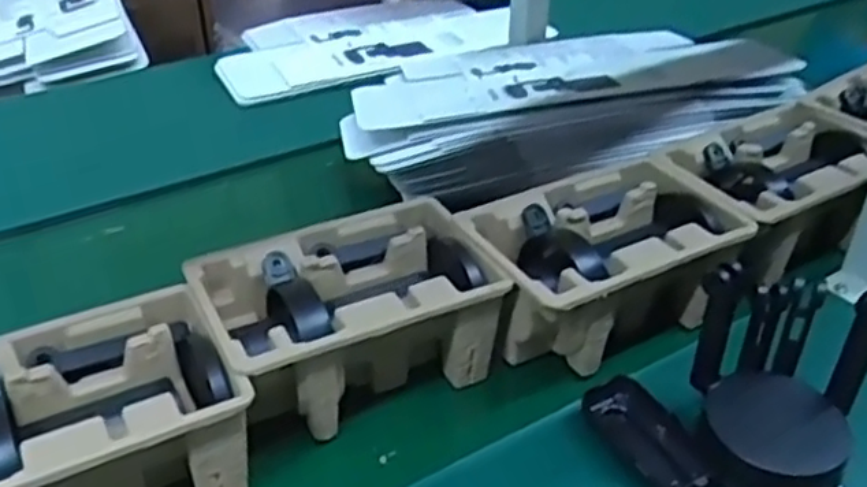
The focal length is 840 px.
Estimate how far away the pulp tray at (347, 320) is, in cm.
67.6
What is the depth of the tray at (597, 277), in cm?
73.2
